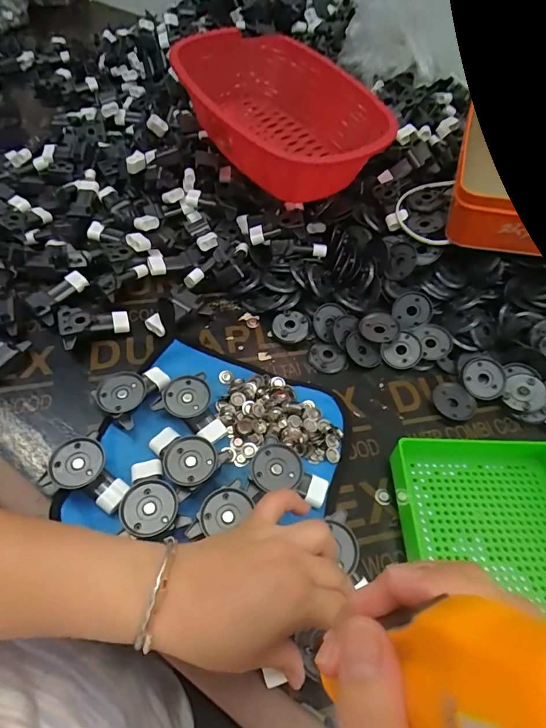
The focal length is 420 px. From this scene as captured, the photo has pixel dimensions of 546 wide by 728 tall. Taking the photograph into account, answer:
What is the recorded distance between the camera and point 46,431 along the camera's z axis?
0.382 meters

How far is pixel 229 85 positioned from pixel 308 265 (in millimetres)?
313

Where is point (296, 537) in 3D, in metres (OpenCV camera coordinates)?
(0.015, 0.112, 0.269)

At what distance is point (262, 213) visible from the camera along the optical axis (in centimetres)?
51.9

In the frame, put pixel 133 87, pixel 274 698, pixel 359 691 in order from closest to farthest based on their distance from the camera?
1. pixel 359 691
2. pixel 274 698
3. pixel 133 87

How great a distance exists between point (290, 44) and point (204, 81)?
12.6 cm

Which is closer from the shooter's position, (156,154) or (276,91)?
(156,154)

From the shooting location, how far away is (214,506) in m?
0.326

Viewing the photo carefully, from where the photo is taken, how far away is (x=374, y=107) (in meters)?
0.510

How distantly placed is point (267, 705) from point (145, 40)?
912mm

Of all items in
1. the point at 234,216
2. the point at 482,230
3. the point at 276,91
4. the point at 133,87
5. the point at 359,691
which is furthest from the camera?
the point at 133,87

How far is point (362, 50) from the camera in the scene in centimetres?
56.1

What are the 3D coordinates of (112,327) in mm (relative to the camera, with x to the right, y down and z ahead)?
(-169, -39, 439)

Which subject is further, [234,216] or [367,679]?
[234,216]

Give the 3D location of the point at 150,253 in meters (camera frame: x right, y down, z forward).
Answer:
(-0.144, -0.131, 0.492)

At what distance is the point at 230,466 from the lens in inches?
14.65

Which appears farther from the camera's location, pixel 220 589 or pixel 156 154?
pixel 156 154

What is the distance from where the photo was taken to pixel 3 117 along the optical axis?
660 millimetres

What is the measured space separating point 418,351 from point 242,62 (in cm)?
45.3

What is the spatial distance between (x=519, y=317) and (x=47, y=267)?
0.512 meters

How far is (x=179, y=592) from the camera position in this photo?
22.7cm

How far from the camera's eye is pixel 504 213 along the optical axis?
0.396 metres

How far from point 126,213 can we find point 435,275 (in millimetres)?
379
